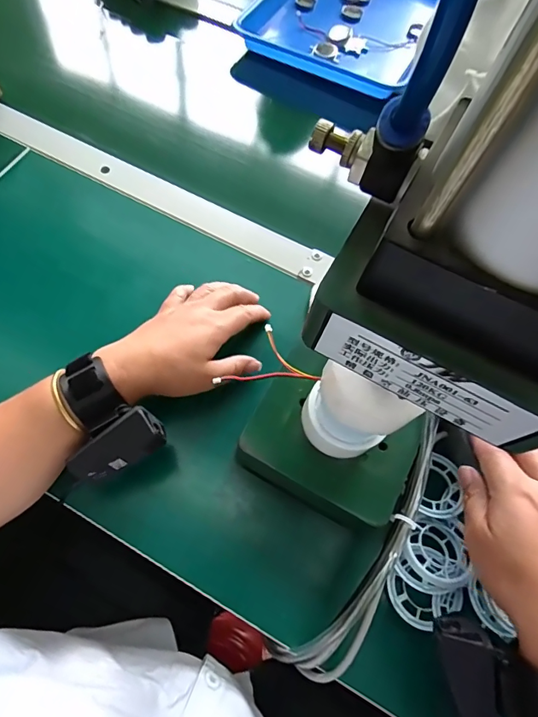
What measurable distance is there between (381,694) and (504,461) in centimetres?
19.1

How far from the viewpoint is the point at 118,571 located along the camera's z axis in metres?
0.48

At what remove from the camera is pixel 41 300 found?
56.6cm

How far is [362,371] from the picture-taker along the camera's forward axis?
0.550 feet

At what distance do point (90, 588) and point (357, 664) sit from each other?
312 mm

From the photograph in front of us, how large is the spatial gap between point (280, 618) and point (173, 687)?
0.09m

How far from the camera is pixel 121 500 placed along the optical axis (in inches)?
13.96

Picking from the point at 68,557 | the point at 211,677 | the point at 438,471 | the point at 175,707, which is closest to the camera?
the point at 175,707

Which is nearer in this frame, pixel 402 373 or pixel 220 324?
pixel 402 373

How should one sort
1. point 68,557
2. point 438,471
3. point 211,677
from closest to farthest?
1. point 211,677
2. point 438,471
3. point 68,557

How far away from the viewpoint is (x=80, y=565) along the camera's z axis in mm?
468

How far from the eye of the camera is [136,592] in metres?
0.48

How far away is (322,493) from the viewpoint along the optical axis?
318mm

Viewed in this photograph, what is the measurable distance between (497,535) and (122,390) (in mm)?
268

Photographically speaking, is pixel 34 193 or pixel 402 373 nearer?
pixel 402 373

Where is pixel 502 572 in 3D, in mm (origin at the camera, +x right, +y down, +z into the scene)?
(139, 130, 266)

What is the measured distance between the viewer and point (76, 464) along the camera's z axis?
0.968ft

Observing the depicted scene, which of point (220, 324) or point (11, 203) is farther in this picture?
point (11, 203)

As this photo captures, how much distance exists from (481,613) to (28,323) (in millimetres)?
593

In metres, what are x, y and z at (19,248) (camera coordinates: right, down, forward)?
(-0.320, -0.139, 0.518)

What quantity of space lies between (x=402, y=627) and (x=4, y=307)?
557mm

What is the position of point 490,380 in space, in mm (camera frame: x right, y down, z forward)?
(70, 8, 142)

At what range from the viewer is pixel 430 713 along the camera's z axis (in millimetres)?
298
